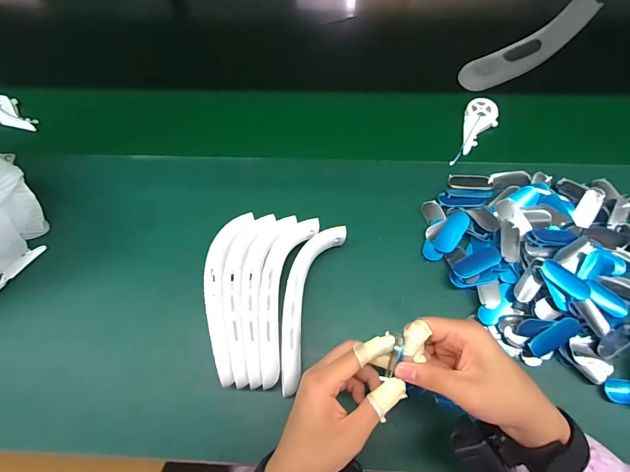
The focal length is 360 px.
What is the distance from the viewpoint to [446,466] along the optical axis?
0.35 meters

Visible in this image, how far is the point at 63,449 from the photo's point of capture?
397 millimetres

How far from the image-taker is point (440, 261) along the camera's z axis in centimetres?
45.0

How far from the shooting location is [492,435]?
0.30 meters

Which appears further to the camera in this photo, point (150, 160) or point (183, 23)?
point (183, 23)

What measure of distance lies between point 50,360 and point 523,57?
2.551 ft

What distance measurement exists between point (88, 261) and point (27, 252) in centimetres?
7.8

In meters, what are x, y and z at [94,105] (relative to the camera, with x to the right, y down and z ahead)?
(-0.347, -0.203, 0.576)

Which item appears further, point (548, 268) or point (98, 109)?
point (98, 109)

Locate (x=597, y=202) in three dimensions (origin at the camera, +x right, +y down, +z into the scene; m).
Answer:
(0.358, -0.040, 0.461)

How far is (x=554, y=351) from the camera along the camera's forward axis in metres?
0.40

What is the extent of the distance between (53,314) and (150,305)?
11.6 centimetres

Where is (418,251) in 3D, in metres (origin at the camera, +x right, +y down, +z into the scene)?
(0.132, 0.021, 0.458)

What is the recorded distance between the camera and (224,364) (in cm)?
36.4

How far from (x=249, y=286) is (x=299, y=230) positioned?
0.303 feet

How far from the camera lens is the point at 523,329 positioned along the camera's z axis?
40.1 cm

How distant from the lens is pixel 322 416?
0.868ft

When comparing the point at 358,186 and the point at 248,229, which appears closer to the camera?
the point at 248,229

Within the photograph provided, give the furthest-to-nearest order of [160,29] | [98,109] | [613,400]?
1. [160,29]
2. [98,109]
3. [613,400]

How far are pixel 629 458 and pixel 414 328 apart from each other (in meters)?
0.31

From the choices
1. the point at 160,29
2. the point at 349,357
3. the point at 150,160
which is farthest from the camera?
the point at 160,29

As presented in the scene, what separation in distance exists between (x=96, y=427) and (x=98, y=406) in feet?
0.08

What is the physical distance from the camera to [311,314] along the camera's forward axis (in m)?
0.43
